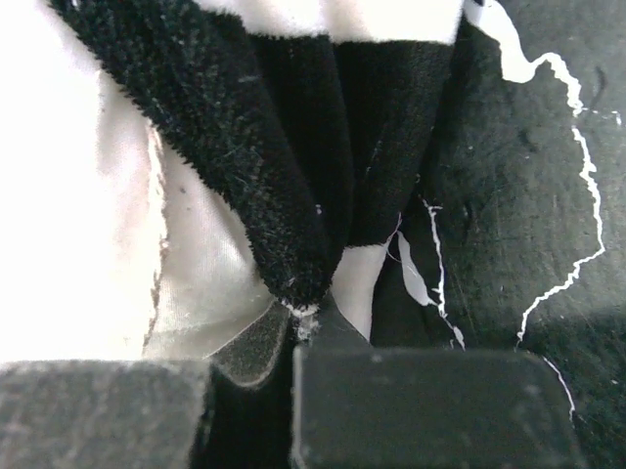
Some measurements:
**Find the real distance, not the image one, between the pillowcase at (303, 225) and pixel (380, 28). Give it in inches. Tell me briefly.**
About 2.2 in apart.

**How far away from the viewer does pixel (380, 28) sit, in inches? Tell me briefly.**
About 4.5 in.

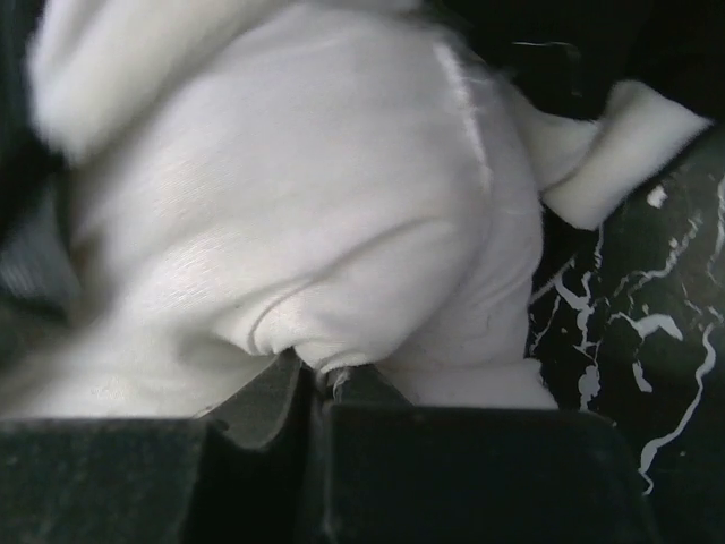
**Find the real distance, not the image one, between the white pillow at (301, 217) and pixel (282, 152). Give it in inches. Tell me briefly.**
About 0.6 in apart.

**How far away from the viewer does the white pillow at (301, 217) sit, in inches? Tell me briefly.**
About 4.5 in.

